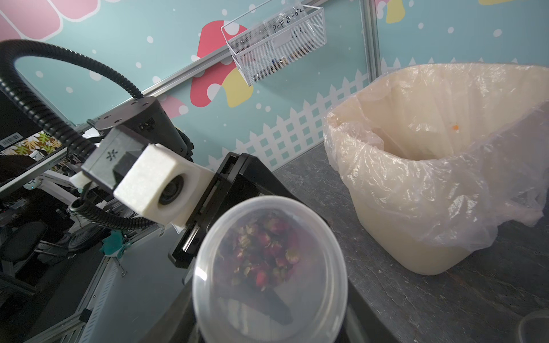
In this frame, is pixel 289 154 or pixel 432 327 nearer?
pixel 432 327

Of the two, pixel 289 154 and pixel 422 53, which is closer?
pixel 422 53

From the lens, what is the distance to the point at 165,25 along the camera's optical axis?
0.539 meters

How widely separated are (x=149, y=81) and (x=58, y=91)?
237 millimetres

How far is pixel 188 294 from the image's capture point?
0.073 meters

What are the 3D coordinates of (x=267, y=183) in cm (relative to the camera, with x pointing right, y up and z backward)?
(-0.2, -1.3, -15.6)

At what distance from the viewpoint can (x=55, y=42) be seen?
495mm

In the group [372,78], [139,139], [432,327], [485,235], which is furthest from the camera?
[372,78]

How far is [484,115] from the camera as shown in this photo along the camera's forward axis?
27.6cm

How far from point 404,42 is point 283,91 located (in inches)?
16.10

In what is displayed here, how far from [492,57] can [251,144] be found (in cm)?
68.8

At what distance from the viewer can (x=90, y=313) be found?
1.944 feet

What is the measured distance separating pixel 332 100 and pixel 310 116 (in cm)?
10.6

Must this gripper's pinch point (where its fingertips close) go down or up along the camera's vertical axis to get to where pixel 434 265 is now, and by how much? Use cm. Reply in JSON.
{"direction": "down", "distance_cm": 9.6}

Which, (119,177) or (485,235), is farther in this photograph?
(485,235)

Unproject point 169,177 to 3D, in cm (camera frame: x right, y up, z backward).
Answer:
(-5.3, -0.6, -10.1)

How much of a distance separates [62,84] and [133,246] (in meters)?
0.563

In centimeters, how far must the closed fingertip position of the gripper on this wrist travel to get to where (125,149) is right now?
9.3

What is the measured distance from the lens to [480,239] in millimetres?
174

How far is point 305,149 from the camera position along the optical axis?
846mm

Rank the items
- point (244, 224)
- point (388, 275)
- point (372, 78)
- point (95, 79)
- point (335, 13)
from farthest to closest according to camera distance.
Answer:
point (372, 78)
point (335, 13)
point (95, 79)
point (388, 275)
point (244, 224)

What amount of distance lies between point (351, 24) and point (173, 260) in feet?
2.728

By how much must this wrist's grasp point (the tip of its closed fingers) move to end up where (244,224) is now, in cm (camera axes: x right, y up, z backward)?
(-1.1, 2.9, 1.8)

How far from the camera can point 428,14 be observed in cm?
51.9

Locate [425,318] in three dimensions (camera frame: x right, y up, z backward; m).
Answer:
(0.243, -0.222, -0.299)

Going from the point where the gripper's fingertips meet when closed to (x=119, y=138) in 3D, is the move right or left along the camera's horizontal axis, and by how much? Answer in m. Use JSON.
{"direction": "left", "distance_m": 0.077}

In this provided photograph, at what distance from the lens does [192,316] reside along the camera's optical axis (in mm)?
69
